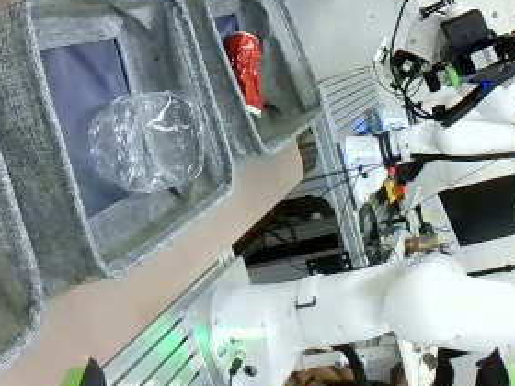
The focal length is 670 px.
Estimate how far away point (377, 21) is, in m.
3.544
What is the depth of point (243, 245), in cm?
250.4
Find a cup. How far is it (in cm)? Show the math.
Location: (146, 142)
Endpoints: (141, 92), (149, 193)
Apparent span = √((149 − 141)² + (193 − 92)²) = 101 px
Real span ≈ 10.3 cm
Depth = focal length × real span / apparent span = 670 × 10.3 / 101 = 68.3 cm
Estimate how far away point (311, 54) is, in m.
3.731
